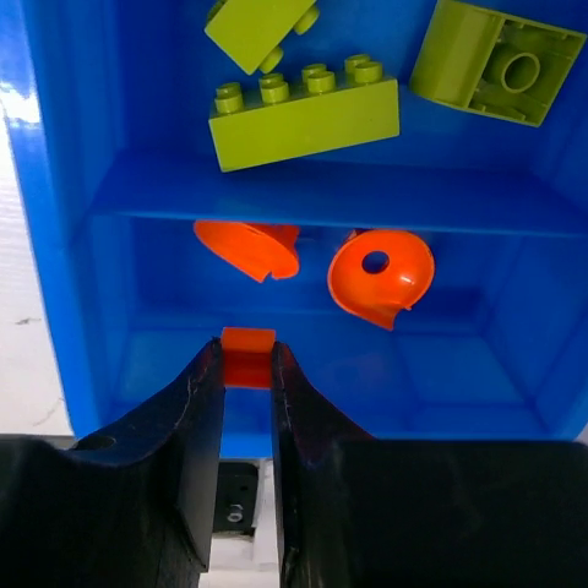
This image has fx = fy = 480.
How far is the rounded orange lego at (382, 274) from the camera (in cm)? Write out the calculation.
Physical size ≈ 4.4 cm
Endpoints: (338, 252), (423, 294)
Size in the image = √((423 - 338)² + (294 - 252)²) = 95 px
Depth = focal length × physical size / size in the image = 480 × 4.4 / 95 = 22.2 cm
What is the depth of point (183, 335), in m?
0.228
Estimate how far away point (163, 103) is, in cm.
18.5
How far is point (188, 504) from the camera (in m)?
0.077
